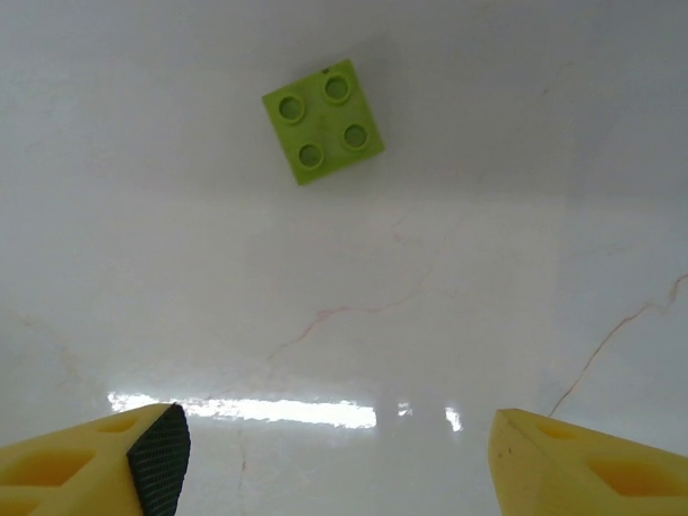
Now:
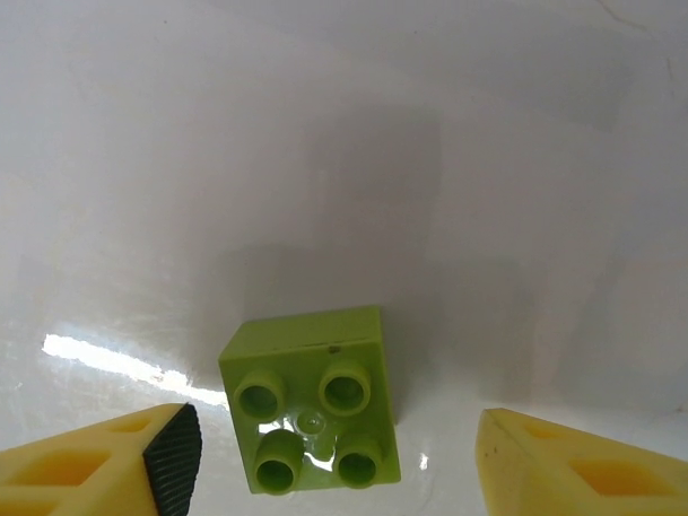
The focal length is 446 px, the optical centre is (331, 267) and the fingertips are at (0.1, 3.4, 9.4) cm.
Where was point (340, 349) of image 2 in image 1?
[329, 69]
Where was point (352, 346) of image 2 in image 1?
[336, 65]
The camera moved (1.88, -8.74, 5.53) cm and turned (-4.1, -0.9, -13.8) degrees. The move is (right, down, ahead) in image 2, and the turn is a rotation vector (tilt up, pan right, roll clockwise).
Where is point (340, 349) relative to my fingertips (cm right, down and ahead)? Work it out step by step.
In image 1: (329, 69)
Lens distortion: small
With the camera's turn undone = (329, 69) rotated by (4.1, 0.9, 13.8) degrees = (389, 36)
Shift in y = 36 - 349 = -313 px
Pixels from centre = 36 - 267 = -231 px
Depth = (focal length × move down - pixels from centre × move ahead) / shift = (446 × (-8.74) - (-231) × 5.53) / (-313) = (-3898.04 - (-1277.43)) / (-313) = -2620.61 / (-313) = 8.4 cm
Right of the camera = (x - centre x) × depth / focal length = (340 - 331) × 8.4 / 446 = 0.2 cm
Down from the camera = (y - centre y) × depth / focal length = (349 - 267) × 8.4 / 446 = 1.5 cm
From the fingertips = (right, down, depth) - fingertips = (0.2, 1.5, 8.4) - (0.1, 3.4, 9.4) = (0.1, -1.9, -1.0) cm
Between the fingers? no
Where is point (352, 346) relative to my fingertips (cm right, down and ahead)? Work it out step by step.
In image 1: (336, 65)
Lens distortion: small
With the camera's turn undone = (336, 65) rotated by (4.1, 0.9, 13.8) degrees = (397, 33)
Shift in y = 33 - 346 = -313 px
Pixels from centre = 33 - 267 = -234 px
Depth = (focal length × move down - pixels from centre × move ahead) / shift = (446 × (-8.74) - (-234) × 5.53) / (-313) = (-3898.04 - (-1294.02)) / (-313) = -2604.02 / (-313) = 8.3 cm
Right of the camera = (x - centre x) × depth / focal length = (352 - 331) × 8.3 / 446 = 0.4 cm
Down from the camera = (y - centre y) × depth / focal length = (346 - 267) × 8.3 / 446 = 1.5 cm
From the fingertips = (right, down, depth) - fingertips = (0.4, 1.5, 8.3) - (0.1, 3.4, 9.4) = (0.3, -1.9, -1.1) cm
Between the fingers? no
